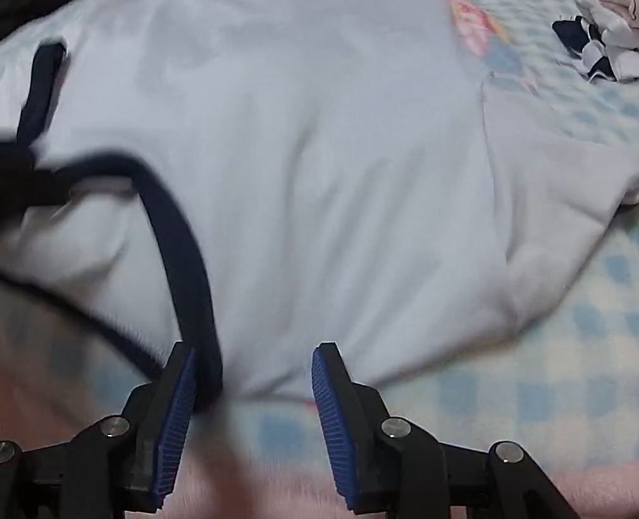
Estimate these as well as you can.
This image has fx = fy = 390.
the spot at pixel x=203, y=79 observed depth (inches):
7.1
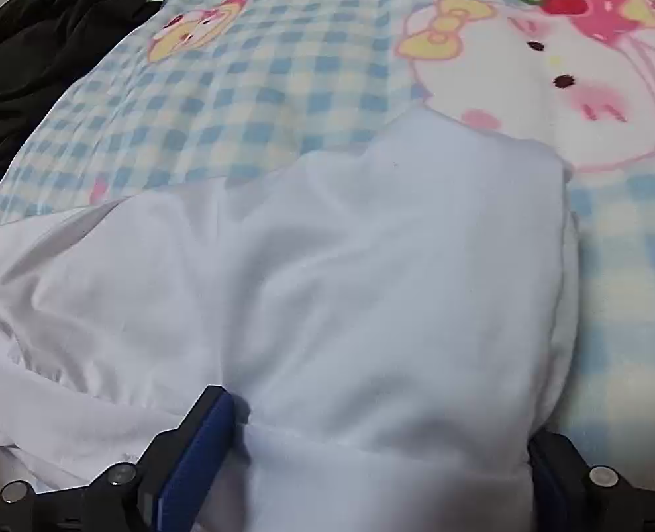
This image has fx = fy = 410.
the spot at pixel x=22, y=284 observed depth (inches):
6.3
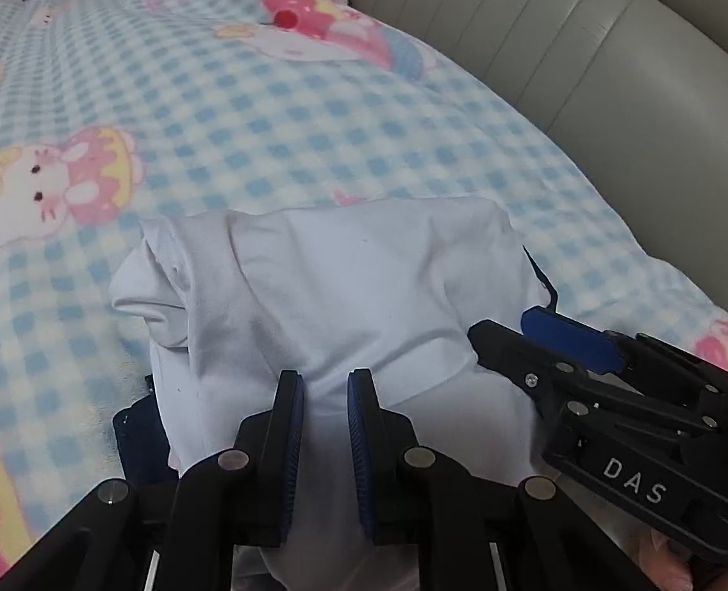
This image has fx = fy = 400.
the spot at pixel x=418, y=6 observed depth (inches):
16.3
